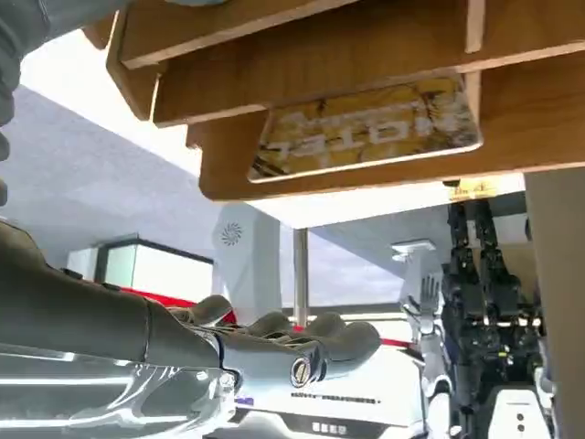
What's farther from the viewpoint: the spot at pixel column 519, row 318 or the spot at pixel column 581, row 315?

The spot at pixel column 519, row 318, it's more distant.

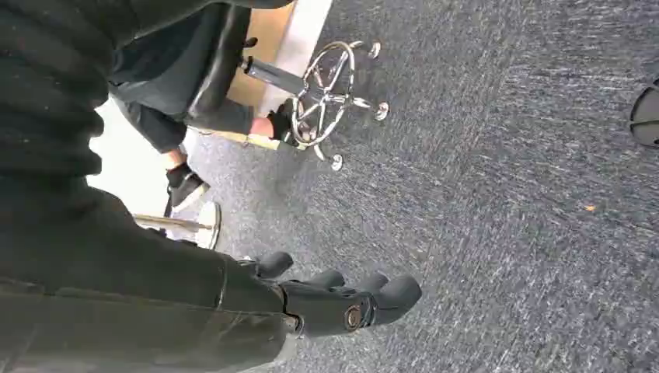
What's farther from the viewpoint: the spot at pixel column 256, row 104 or the spot at pixel column 657, row 189?

The spot at pixel column 256, row 104, it's more distant.

